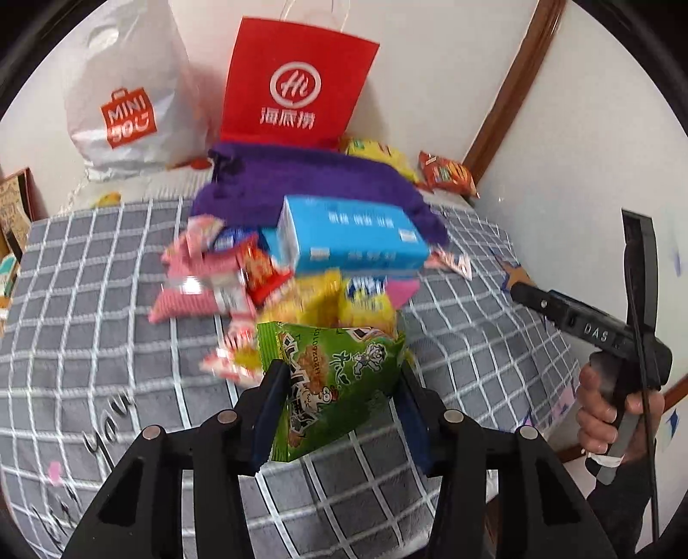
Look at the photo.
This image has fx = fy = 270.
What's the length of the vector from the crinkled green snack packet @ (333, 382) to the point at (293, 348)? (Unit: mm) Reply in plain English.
Straight-line distance, the crinkled green snack packet @ (333, 382) to the point at (293, 348): 23 mm.
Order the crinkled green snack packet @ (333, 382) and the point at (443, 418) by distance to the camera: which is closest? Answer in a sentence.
Of the two, the crinkled green snack packet @ (333, 382) and the point at (443, 418), the one nearest the camera is the point at (443, 418).
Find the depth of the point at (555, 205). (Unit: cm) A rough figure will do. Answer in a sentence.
From where the picture was taken, the point at (555, 205) is about 46 cm away.
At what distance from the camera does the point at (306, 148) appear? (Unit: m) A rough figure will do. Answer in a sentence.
The point at (306, 148) appears at a camera distance of 0.42 m.
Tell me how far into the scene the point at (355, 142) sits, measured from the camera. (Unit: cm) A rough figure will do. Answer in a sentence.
In this image, the depth of the point at (355, 142) is roughly 47 cm.
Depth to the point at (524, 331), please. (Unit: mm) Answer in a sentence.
Relative to the camera, the point at (524, 331) sits at a depth of 336 mm.
